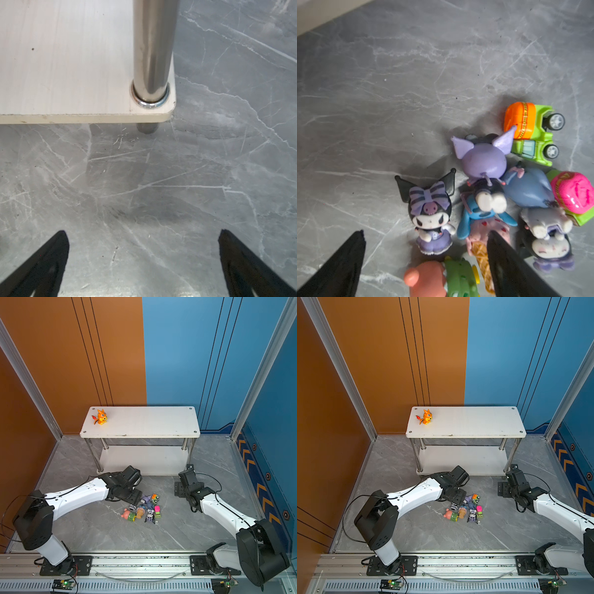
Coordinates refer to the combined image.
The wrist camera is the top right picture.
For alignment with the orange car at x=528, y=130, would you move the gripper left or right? Right
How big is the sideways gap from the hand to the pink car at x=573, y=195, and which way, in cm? 12.1 centimetres right
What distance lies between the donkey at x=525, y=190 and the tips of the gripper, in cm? ~9.5 centimetres
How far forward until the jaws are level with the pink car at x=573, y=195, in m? ~0.041 metres
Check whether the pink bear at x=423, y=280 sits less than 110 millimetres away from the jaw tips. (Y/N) Y
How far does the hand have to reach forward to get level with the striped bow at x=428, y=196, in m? ~0.042 metres
